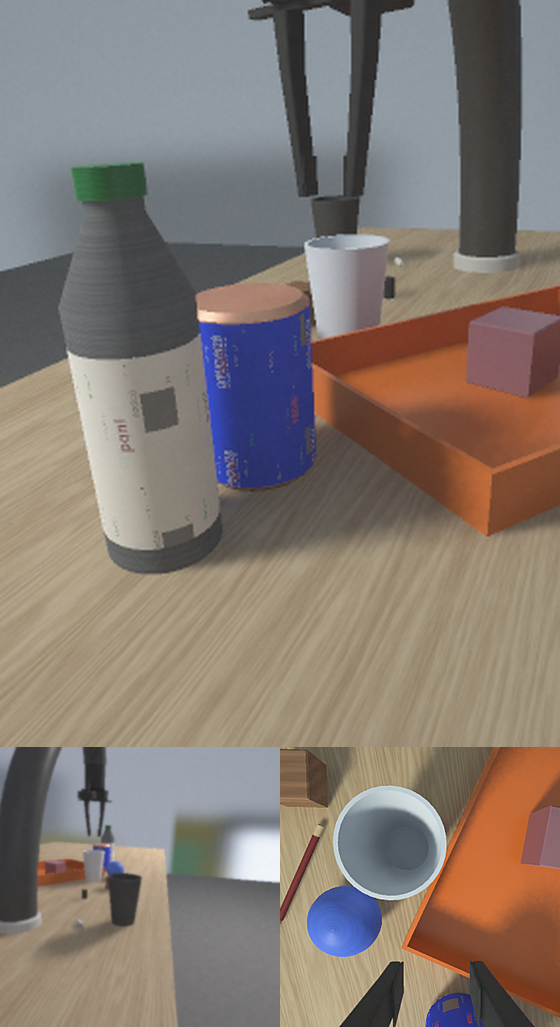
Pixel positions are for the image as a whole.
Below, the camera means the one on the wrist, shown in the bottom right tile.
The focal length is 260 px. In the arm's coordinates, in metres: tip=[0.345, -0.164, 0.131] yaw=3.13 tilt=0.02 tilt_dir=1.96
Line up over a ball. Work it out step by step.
Ball: at (344, 921)
Going straight down, the gripper lands at: (435, 911)
Gap right in the image ≈ -0.076 m
Gap up in the image ≈ 0.006 m, ignoring height (the point only appears below the landing spot because of the viewpoint)
Image right, in the arm's axes = (cos(yaw), sin(yaw)) = (cos(3.13), sin(3.13)) = (-1.000, 0.012)
Image up, in the arm's axes = (-sin(yaw), cos(yaw)) = (-0.012, -1.000)
Move = gap right × image right + gap up × image up = -0.076 × (-1.000, 0.012) + 0.006 × (-0.012, -1.000) = (0.076, -0.007) m
Target = tip + move = (0.345, -0.164) + (0.076, -0.007) = (0.421, -0.171) m
Distance to move = √(0.076² + (-0.007)²) = 0.076 m
Already lined up (within 0.02 m)? 0.076 ≥ 0.02, so no
